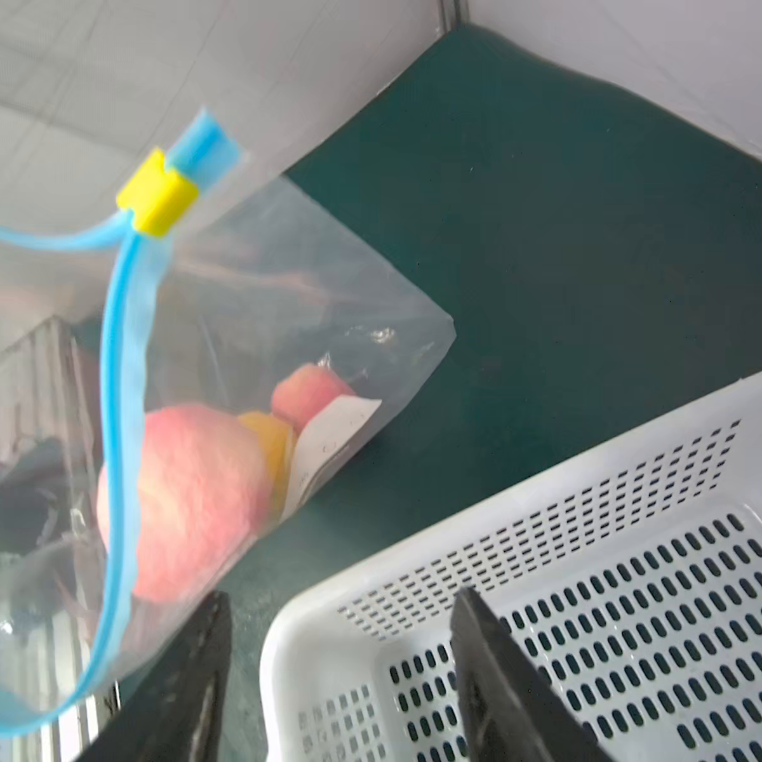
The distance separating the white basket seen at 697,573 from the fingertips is 31.3 centimetres.
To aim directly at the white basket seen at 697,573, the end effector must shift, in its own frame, down.
